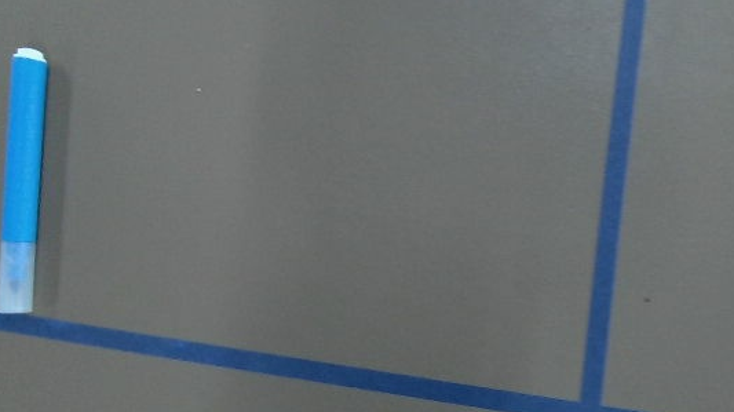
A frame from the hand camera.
(1) Length of the blue pen at (28,62)?
Solution: 0.134 m
(2) How far does the camera sit from the blue pen at (28,62)?
Solution: 0.321 m
